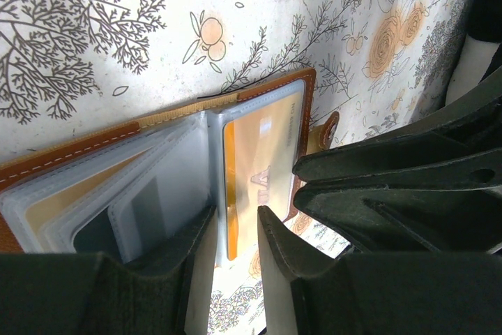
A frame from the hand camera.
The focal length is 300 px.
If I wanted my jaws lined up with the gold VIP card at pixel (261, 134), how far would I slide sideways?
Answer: Probably 12 mm right.
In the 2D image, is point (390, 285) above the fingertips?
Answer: No.
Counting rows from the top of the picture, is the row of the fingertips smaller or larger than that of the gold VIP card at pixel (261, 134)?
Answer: The row number is larger for the fingertips.
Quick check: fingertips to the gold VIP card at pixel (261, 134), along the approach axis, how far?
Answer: 25 mm.
